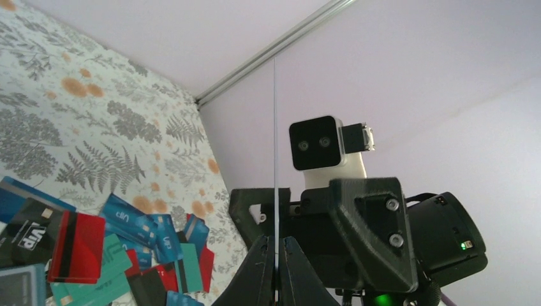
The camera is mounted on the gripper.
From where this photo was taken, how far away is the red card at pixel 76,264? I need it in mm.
333
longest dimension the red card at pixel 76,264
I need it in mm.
87
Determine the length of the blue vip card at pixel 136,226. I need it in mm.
95
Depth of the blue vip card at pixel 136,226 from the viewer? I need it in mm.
436
